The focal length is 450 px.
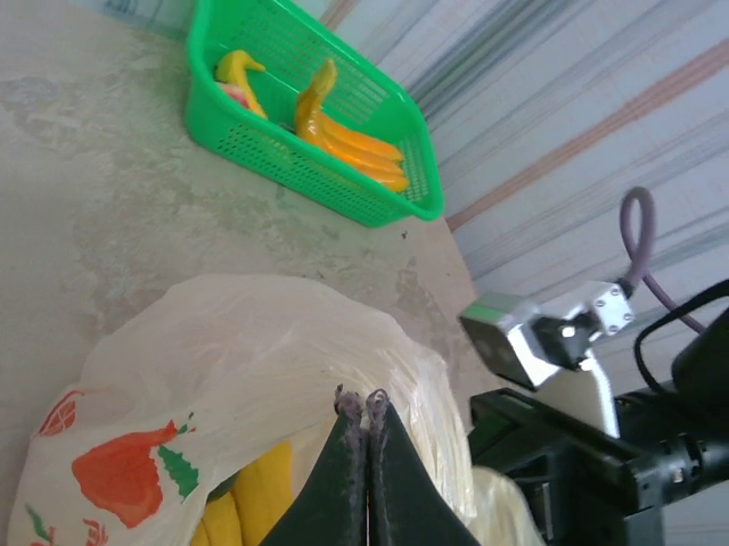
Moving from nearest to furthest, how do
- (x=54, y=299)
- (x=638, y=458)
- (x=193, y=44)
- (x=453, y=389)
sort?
(x=638, y=458) → (x=54, y=299) → (x=193, y=44) → (x=453, y=389)

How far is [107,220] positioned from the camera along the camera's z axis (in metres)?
0.386

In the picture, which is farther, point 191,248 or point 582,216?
point 582,216

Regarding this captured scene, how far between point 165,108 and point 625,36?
2.240 ft

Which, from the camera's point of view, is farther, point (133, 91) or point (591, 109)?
point (591, 109)

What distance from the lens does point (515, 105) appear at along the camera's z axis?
0.799 meters

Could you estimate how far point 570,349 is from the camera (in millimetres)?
191

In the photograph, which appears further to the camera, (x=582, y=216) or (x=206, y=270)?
(x=582, y=216)

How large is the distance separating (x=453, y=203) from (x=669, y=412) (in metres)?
0.694

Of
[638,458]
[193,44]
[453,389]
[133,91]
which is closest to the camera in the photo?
[638,458]

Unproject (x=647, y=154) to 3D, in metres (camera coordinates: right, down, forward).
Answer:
(0.439, -0.177, 0.671)

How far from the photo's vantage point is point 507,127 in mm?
810

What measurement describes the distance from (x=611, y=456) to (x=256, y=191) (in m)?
0.444

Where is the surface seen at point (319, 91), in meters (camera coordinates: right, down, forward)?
(-0.048, -0.212, 0.526)

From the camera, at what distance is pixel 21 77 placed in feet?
1.278

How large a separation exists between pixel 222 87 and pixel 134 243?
0.206m

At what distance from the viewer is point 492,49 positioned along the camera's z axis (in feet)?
2.660

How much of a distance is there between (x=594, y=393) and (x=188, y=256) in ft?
1.179

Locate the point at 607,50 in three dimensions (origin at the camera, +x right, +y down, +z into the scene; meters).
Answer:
(0.394, -0.350, 0.699)

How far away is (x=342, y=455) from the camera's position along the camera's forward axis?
6.9 cm

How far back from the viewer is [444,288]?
723 millimetres

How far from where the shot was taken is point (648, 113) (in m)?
0.668

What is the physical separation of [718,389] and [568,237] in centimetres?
58.8
